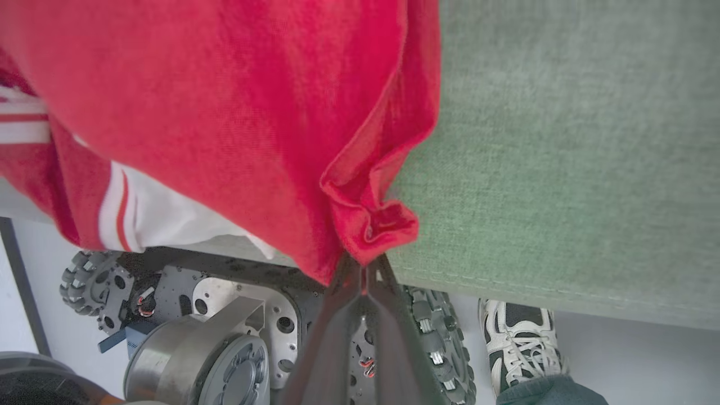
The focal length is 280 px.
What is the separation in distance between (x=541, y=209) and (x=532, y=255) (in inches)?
0.72

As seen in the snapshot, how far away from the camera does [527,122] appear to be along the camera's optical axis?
90 mm

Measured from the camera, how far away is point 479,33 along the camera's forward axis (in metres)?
0.086

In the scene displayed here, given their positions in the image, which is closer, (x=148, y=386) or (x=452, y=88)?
(x=452, y=88)

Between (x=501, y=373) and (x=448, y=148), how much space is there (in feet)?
1.327

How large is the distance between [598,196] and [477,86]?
0.182 ft

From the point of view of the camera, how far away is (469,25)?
0.281 ft

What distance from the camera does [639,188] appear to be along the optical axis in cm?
8.8

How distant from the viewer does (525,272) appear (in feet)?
0.354

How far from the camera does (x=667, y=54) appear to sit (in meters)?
0.076

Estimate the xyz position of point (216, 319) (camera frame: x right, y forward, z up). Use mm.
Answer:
(-169, 323, -113)

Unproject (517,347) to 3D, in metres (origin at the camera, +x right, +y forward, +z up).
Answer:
(0.219, 0.383, -0.175)

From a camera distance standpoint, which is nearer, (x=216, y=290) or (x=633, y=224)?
(x=633, y=224)

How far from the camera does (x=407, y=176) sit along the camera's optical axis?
0.106 m

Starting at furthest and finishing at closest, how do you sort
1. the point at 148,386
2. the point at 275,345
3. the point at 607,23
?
the point at 275,345 > the point at 148,386 > the point at 607,23

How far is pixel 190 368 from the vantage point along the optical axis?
266mm

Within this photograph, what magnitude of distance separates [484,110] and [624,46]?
42 mm

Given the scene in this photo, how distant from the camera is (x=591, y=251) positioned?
0.098 m

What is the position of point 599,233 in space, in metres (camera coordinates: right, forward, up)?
(0.084, 0.096, -0.004)

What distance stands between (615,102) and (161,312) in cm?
55.2

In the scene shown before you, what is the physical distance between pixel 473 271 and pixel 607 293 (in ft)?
0.161

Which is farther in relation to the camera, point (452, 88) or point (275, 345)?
point (275, 345)

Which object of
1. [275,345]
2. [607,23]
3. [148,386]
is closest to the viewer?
[607,23]
